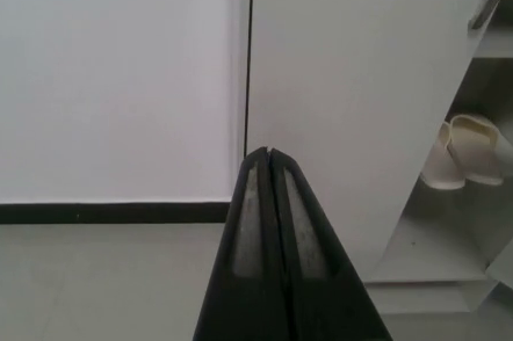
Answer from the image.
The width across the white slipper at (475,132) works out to 9 centimetres.
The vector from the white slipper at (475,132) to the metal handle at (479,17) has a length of 39 centimetres.
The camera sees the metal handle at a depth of 43 centimetres.
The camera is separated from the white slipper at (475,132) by 76 centimetres.
